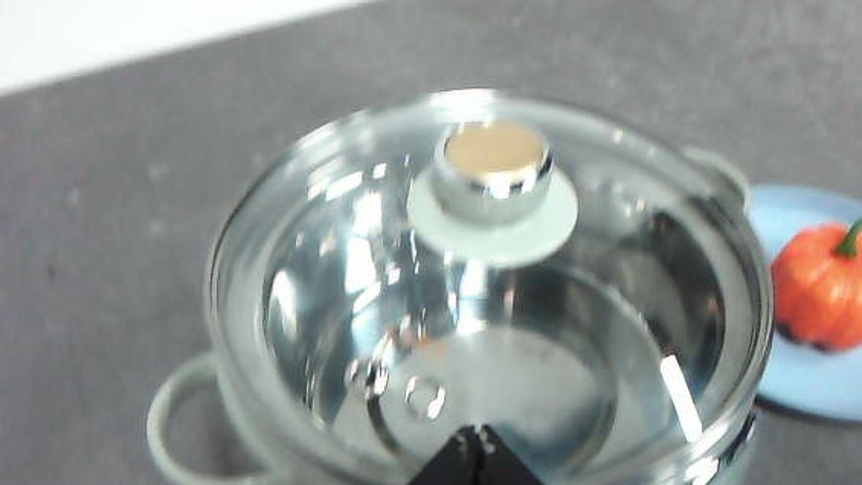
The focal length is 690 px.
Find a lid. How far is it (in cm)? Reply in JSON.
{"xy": [452, 261], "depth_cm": 26.5}
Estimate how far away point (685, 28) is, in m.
0.714
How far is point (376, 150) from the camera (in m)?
0.357
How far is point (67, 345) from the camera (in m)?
0.448
